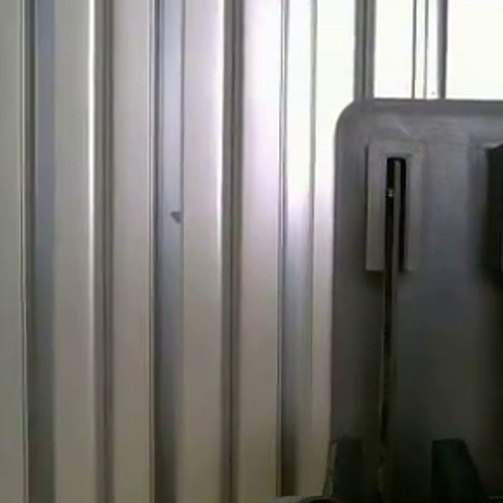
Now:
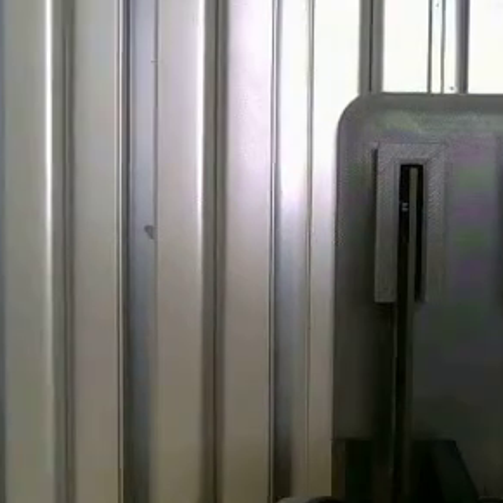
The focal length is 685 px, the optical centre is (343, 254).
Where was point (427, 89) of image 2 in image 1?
[411, 95]
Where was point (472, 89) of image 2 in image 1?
[449, 95]
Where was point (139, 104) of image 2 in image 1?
[168, 108]
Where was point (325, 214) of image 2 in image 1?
[325, 203]
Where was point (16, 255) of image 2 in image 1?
[63, 236]
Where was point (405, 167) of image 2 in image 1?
[390, 160]
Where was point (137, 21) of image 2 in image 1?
[166, 38]
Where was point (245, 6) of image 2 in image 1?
[257, 25]
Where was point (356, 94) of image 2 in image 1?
[351, 100]
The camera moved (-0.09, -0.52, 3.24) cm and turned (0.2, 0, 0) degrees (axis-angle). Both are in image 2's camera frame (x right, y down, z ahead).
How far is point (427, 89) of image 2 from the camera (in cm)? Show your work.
Match in image 1: (411, 95)
Lens distortion: small
Corrected for the turn = (411, 95) rotated by (-0.2, 0, 0) degrees = (411, 98)
Disparity in x = 411 − 427 = -16 px
Pixels from centre = 411 − 343 = 68 px
Depth = (focal length × move right − pixels from centre × move ahead) ÷ disparity = (685 × (-0.09) − 68 × 3.24) ÷ (-16) = (-61.65 − 220.32) ÷ (-16) = -281.97 ÷ (-16) = 17.6 cm
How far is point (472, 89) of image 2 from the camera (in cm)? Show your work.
Match in image 1: (449, 95)
Lens distortion: small
Corrected for the turn = (449, 95) rotated by (-0.2, 0, 0) degrees = (449, 98)
Disparity in x = 449 − 472 = -23 px
Pixels from centre = 449 − 343 = 106 px
Depth = (focal length × move right − pixels from centre × move ahead) ÷ disparity = (685 × (-0.09) − 106 × 3.24) ÷ (-23) = (-61.65 − 343.44) ÷ (-23) = -405.09 ÷ (-23) = 17.6 cm
